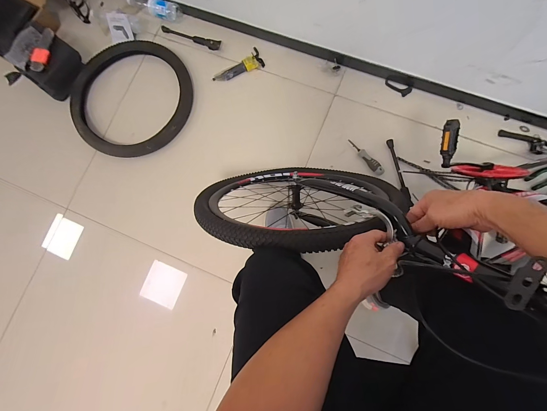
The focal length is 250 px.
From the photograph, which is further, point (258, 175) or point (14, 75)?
point (14, 75)

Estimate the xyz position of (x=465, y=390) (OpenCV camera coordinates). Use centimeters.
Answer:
(28.7, 27.7, 37.5)

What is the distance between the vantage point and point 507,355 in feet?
1.185

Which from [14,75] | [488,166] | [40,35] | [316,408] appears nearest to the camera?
[316,408]

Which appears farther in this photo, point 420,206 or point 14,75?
point 14,75

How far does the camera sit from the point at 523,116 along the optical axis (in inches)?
34.73

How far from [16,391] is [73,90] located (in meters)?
1.319

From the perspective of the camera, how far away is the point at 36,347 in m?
1.204

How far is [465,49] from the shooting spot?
0.749m

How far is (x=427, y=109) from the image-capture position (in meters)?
0.914

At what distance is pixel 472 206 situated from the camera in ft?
1.167

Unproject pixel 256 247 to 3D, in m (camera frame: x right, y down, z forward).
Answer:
(-0.030, 0.077, 0.459)

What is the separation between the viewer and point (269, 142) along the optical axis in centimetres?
100.7

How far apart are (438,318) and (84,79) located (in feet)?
4.354

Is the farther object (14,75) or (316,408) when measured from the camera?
(14,75)

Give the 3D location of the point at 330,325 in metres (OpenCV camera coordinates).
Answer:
(0.072, 0.151, 0.316)

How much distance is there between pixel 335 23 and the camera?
0.868 meters

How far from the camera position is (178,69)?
97.6cm

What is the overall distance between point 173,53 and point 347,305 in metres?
1.092

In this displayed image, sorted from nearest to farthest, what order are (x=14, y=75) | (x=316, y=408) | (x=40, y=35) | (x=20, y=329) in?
(x=316, y=408) → (x=40, y=35) → (x=14, y=75) → (x=20, y=329)

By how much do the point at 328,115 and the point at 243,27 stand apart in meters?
0.472

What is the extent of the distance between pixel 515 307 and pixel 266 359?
10.61 inches

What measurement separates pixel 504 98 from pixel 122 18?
1424mm
